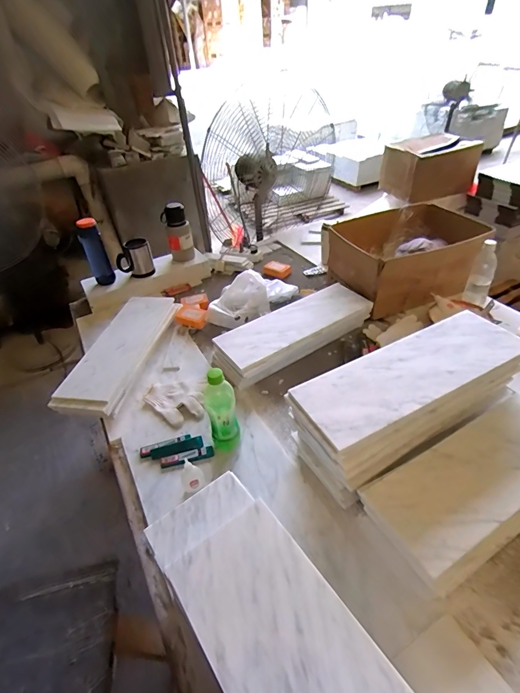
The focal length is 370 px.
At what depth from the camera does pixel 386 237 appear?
1.288 meters

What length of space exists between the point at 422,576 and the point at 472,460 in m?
0.230

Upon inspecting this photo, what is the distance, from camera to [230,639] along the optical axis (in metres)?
0.406

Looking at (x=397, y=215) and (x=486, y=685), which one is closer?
(x=486, y=685)

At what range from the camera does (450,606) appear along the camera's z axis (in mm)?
565

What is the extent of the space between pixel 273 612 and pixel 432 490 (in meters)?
0.336

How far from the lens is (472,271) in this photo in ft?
3.599

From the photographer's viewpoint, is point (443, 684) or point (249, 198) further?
point (249, 198)

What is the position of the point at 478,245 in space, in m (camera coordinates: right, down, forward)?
(0.617, -0.286, 1.047)

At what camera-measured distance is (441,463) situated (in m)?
0.649

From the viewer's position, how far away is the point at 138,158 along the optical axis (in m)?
2.197

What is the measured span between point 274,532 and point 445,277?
3.039 feet

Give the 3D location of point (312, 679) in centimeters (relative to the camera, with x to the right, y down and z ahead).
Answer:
(5.3, 33.8, 37.7)

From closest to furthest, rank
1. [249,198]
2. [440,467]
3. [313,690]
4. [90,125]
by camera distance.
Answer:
[313,690], [440,467], [249,198], [90,125]

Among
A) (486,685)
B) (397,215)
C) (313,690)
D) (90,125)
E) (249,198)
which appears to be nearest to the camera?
(313,690)

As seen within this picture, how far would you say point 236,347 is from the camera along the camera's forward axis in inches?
38.29

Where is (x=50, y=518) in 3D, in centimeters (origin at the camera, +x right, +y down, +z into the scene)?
(-86.4, 70.9, 152.9)

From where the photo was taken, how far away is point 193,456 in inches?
31.21

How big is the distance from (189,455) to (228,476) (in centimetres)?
22.8

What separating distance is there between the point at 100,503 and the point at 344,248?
4.485 ft

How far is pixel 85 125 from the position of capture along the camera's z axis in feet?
6.820

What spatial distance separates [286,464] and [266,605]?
35.8 cm

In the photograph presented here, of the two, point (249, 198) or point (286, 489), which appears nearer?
point (286, 489)
